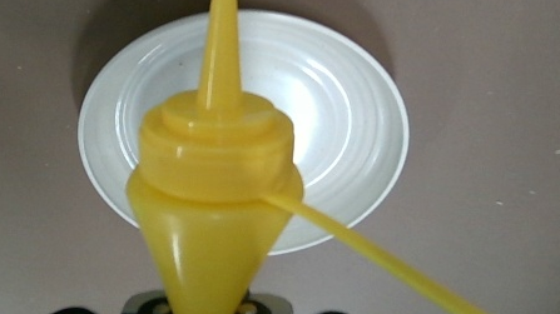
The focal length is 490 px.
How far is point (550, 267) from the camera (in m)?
0.40
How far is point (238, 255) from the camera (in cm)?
11.0
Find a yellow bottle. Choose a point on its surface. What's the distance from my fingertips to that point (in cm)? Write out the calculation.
Where the fingertips would meet: at (219, 274), depth ≈ 16.4 cm
Yellow bottle: at (216, 143), depth ≈ 11.1 cm
Forward = object depth − fingertip depth = 11.1 − 16.4 = -5.3 cm
Right of the fingertips ≈ 0.3 cm
Down from the fingertips ≈ -5.0 cm
Distance = √(forward² + right² + down²) = √((-5.3)² + 0.3² + (-5.0)²) = 7.3 cm
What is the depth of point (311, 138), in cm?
31.3
